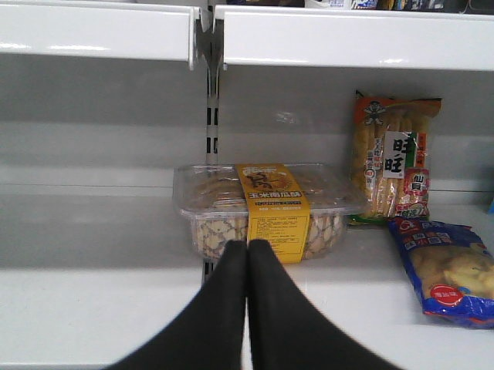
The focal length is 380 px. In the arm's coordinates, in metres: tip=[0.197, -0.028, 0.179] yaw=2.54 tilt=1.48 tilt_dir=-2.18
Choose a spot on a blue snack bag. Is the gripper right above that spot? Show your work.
Blue snack bag: at (448, 264)
Going straight down, the gripper lands at: (243, 339)
Error right in the picture ~ 0.244 m
Error up in the picture ~ 0.250 m
Picture right, in the arm's axes = (cos(yaw), sin(yaw)) = (cos(2.54), sin(2.54)) = (-0.824, 0.566)
Picture up, in the arm's axes = (-sin(yaw), cos(yaw)) = (-0.566, -0.824)
Move = error right * picture right + error up * picture up = 0.244 * (-0.824, 0.566) + 0.250 * (-0.566, -0.824) = (-0.343, -0.068) m
New position = tip + move = (0.197, -0.028) + (-0.343, -0.068) = (-0.146, -0.096) m
Distance to move = sqrt((-0.343)**2 + (-0.068)**2) = 0.350 m
Lined up (within 0.02 m)? 0.350 >= 0.02, so no
